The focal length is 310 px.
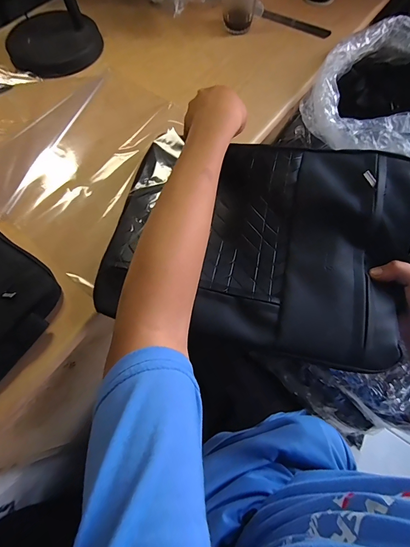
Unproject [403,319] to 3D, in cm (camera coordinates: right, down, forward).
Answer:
(23.8, 5.5, 36.5)

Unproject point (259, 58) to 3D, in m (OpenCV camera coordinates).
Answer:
(0.102, -0.402, 0.547)

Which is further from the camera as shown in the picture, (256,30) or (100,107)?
(256,30)

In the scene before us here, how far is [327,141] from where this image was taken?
50.9 centimetres

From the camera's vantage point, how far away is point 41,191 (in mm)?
448

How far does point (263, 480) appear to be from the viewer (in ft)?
1.326

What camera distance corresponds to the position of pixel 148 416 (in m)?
0.194

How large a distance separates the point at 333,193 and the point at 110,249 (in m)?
0.287

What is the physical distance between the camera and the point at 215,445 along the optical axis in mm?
462

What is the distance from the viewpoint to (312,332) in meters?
0.337

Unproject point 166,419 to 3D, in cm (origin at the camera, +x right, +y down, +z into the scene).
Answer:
(-2.3, 8.7, 19.4)

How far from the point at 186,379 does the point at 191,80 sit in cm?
51.9

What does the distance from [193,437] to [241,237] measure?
0.244 m

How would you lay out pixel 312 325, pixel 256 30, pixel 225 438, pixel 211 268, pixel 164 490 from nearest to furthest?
pixel 164 490 < pixel 312 325 < pixel 211 268 < pixel 225 438 < pixel 256 30

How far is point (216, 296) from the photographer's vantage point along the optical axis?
35.6 centimetres

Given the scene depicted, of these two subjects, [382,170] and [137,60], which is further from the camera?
[137,60]

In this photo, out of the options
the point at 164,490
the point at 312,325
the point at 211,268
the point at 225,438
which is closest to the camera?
the point at 164,490

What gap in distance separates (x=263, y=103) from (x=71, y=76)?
345mm

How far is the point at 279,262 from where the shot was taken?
0.372 meters

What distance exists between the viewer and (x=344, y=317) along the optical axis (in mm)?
338

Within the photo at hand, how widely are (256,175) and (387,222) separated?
0.553 feet

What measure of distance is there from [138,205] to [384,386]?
0.455 metres

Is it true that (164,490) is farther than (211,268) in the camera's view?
No
